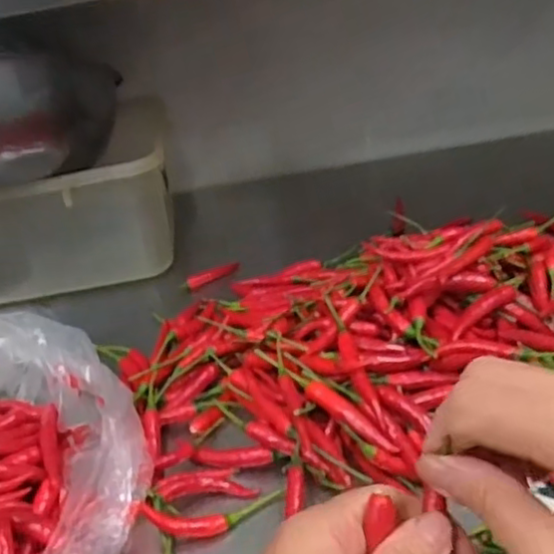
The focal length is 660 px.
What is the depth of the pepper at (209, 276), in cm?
62.8
